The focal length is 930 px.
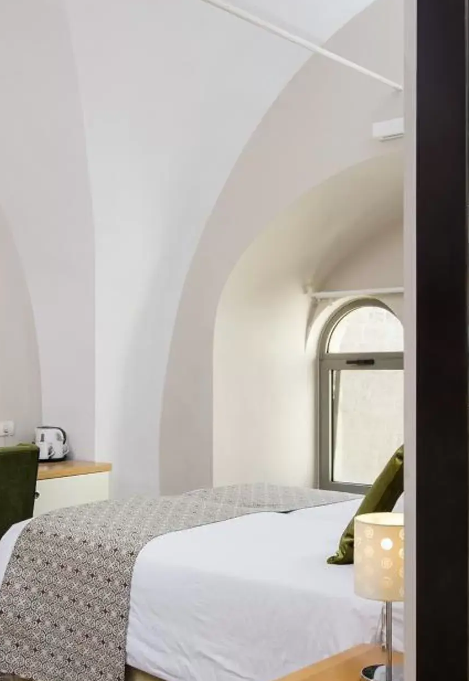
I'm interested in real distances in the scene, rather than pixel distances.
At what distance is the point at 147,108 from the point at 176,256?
921mm

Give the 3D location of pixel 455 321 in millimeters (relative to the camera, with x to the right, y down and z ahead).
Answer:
(402, -32, 1722)

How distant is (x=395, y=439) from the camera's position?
5787mm

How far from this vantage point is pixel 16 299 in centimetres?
539

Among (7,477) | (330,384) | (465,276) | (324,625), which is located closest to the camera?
(465,276)

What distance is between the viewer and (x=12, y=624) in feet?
11.8

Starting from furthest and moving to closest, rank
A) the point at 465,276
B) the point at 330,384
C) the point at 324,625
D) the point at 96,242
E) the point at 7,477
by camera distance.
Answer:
the point at 330,384, the point at 96,242, the point at 7,477, the point at 324,625, the point at 465,276

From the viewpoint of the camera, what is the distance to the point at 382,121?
15.9ft

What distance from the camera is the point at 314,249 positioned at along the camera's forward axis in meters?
5.76

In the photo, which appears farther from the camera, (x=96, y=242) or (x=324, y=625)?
(x=96, y=242)

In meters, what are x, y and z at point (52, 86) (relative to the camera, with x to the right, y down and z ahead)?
(-0.94, -1.29, 4.82)

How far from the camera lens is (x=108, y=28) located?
4671 mm

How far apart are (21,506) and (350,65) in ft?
8.14

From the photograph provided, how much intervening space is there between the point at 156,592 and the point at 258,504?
1151mm

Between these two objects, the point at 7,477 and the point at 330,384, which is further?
the point at 330,384

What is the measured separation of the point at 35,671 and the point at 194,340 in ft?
8.17

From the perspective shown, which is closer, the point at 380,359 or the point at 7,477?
the point at 7,477

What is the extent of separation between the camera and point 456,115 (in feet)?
5.71

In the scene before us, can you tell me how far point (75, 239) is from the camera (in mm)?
5176

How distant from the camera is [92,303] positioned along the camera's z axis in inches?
205

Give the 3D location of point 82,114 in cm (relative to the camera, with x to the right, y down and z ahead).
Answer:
(-79, -115, 484)

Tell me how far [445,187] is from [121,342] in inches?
152

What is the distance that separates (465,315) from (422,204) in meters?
0.23
